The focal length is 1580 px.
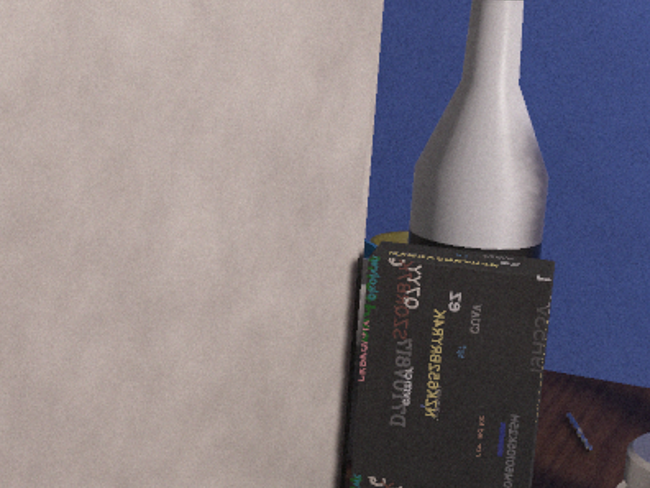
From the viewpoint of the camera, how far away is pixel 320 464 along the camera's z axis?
0.813m

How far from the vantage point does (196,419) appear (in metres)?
0.710

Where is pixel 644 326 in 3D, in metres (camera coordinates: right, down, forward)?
(0.242, 0.062, 1.202)

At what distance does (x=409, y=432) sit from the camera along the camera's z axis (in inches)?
31.80

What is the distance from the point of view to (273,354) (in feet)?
2.475

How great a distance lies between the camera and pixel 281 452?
777 mm

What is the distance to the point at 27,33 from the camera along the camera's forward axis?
573 mm

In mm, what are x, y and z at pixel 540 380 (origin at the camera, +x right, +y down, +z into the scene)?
(109, 69, 801)

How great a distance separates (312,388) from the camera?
0.792m

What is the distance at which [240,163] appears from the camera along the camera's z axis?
0.702m

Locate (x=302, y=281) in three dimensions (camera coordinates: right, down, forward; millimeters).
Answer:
(-11, 18, 765)

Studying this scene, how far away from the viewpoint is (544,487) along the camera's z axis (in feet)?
3.079
